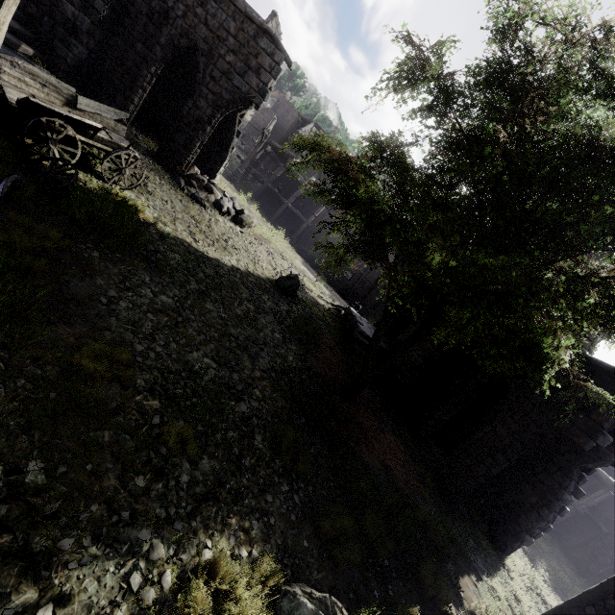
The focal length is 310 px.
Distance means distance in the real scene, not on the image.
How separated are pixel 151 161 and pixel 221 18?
6.04 metres

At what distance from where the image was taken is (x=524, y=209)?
285 inches

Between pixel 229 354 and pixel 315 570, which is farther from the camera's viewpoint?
pixel 229 354

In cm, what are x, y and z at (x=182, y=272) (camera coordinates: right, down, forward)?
(-347, -97, 852)

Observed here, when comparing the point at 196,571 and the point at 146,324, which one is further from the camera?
the point at 146,324

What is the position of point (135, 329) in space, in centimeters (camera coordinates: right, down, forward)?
(-326, 41, 582)

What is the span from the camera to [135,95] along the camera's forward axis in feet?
41.3

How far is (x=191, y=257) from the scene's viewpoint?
932 cm

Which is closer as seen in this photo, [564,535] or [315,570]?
[315,570]

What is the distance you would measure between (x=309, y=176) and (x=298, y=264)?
10890mm

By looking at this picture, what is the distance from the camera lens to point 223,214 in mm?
14430

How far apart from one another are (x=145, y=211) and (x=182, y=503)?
329 inches

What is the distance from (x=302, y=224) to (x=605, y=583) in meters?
24.9

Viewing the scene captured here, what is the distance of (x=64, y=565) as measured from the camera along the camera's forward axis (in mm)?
2922

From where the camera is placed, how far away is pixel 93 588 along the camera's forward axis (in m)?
2.95

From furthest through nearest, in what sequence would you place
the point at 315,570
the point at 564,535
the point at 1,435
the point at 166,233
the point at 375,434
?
1. the point at 564,535
2. the point at 375,434
3. the point at 166,233
4. the point at 315,570
5. the point at 1,435

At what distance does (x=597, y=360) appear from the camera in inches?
381

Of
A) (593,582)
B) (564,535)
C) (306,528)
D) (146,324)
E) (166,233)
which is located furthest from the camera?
(564,535)

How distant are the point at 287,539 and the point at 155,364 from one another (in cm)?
366

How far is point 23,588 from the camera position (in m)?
2.65

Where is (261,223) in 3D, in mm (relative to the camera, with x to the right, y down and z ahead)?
(-3198, -5892, 21547)

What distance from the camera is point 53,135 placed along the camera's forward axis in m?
7.33

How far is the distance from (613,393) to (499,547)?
282 inches
